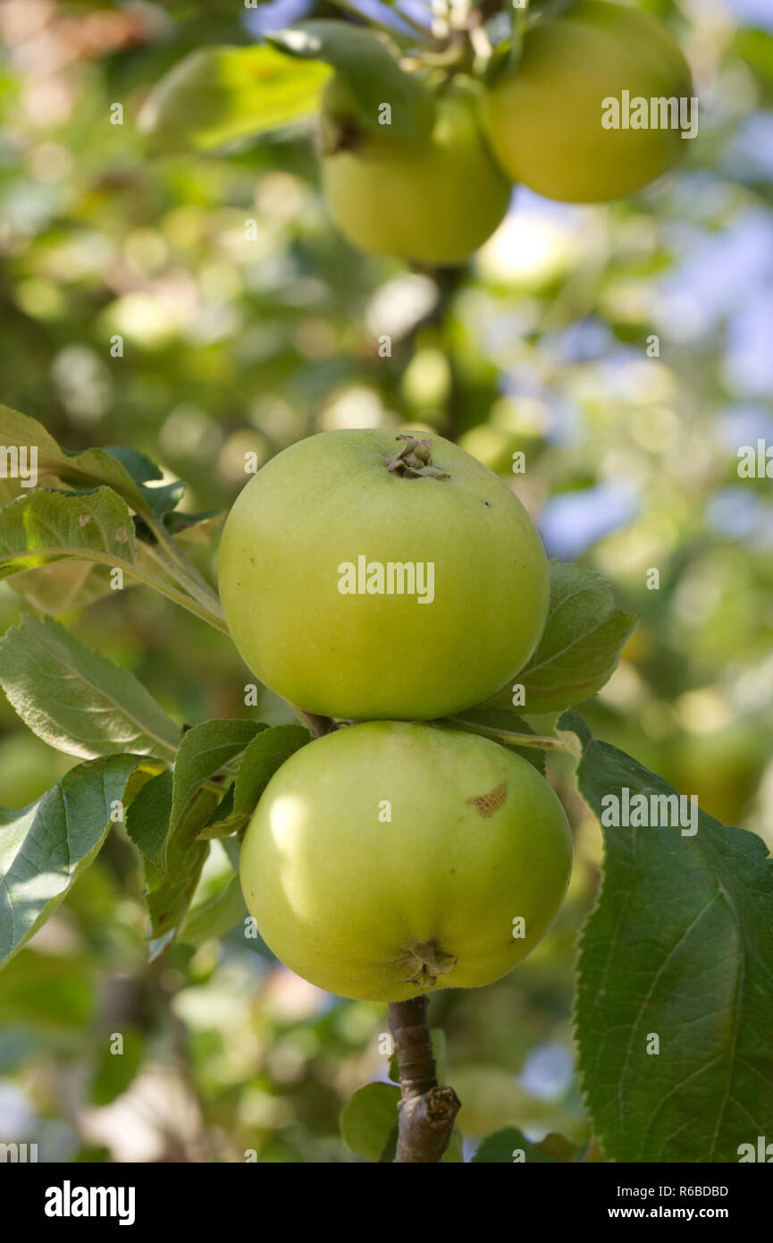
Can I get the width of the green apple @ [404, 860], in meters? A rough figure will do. Around 0.07 metres across.
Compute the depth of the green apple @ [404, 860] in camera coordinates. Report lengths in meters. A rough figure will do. Maybe 0.36 metres.
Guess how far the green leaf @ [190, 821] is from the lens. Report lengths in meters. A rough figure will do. I'd say 0.40 metres.
